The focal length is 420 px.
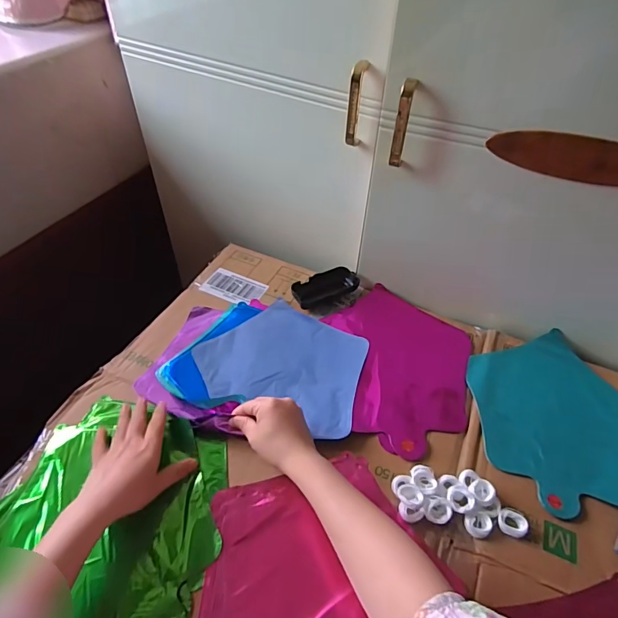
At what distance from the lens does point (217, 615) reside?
15.91 inches

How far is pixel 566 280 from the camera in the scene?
0.716 meters

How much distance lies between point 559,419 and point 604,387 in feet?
0.335

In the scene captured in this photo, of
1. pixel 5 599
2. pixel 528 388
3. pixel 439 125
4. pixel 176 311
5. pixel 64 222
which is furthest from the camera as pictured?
pixel 64 222

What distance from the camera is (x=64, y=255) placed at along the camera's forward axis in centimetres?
94.0

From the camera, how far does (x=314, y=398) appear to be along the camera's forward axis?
567 mm

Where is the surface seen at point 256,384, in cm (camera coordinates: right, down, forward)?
(-7.2, 10.4, 58.2)

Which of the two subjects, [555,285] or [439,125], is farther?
[555,285]

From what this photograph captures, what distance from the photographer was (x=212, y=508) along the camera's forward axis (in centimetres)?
46.8

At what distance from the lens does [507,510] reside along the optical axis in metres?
0.476

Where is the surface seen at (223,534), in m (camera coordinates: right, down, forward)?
(-0.091, 0.239, 0.451)

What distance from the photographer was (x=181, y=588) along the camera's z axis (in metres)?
0.417

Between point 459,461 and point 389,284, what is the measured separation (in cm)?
30.6

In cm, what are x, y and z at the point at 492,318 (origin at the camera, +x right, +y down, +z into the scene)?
(29.9, 1.5, 69.0)

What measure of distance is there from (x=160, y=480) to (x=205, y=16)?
175.6 cm

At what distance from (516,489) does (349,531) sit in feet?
0.806

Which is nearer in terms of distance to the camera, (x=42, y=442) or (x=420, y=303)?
(x=42, y=442)

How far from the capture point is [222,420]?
512mm

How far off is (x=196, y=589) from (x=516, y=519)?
34.8cm

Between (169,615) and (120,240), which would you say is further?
(120,240)

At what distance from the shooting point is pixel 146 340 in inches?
24.99

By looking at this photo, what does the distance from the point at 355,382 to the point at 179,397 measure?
0.779 feet

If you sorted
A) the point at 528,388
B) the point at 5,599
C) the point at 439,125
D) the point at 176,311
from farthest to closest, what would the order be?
1. the point at 176,311
2. the point at 528,388
3. the point at 439,125
4. the point at 5,599
